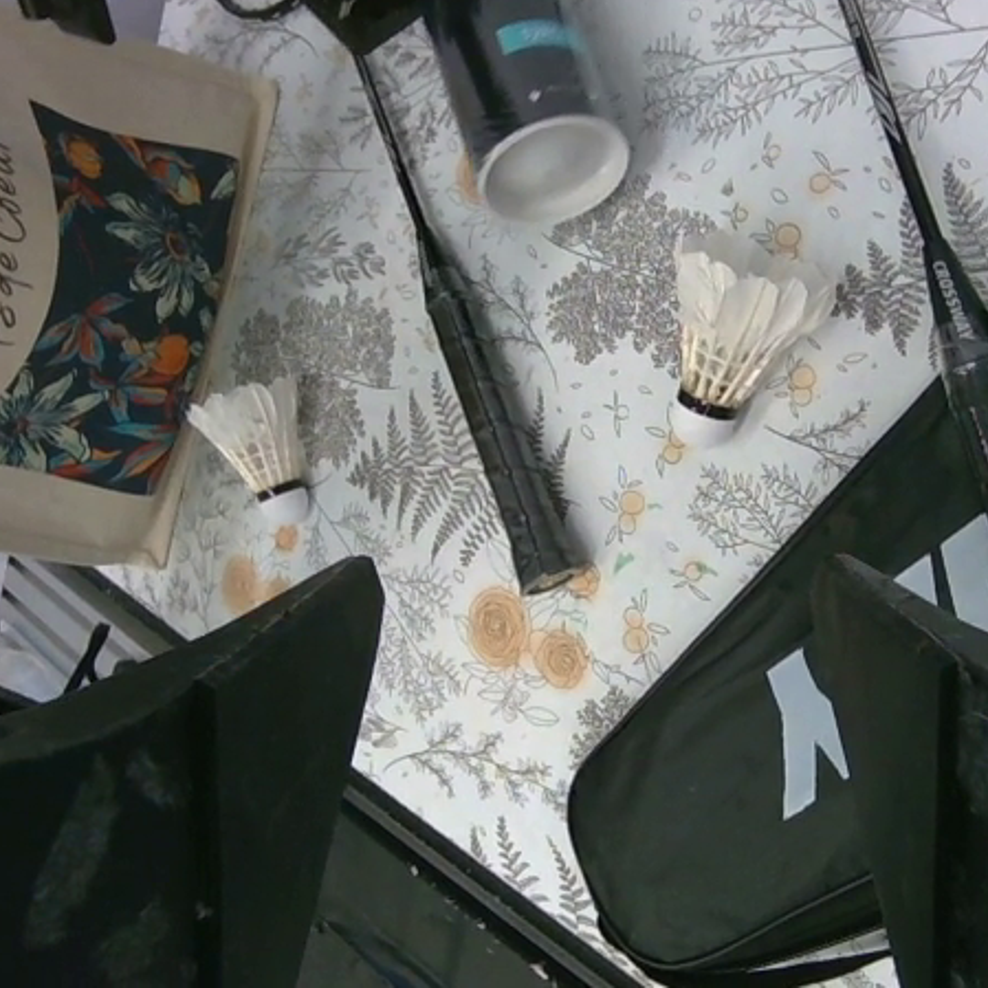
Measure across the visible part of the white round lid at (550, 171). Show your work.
Actual size ≈ 6.6 cm
Endpoints: (486, 203), (624, 135)
Size in pixels = √((624 - 486)² + (203 - 135)²) = 154 px
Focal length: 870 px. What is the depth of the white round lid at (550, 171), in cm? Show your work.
Depth = focal length · actual size / size in pixels = 870 · 6.6 / 154 = 37.3 cm
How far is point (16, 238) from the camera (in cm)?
41.3
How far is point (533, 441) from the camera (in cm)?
42.2
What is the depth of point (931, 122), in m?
0.33
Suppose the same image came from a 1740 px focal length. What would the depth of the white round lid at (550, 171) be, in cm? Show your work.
Depth = focal length · actual size / size in pixels = 1740 · 6.6 / 154 = 74.6 cm
